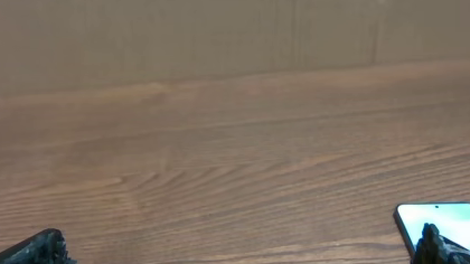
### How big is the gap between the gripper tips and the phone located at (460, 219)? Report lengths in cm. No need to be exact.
Around 29 cm to the phone located at (460, 219).

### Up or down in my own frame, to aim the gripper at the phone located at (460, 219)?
Move the gripper down.

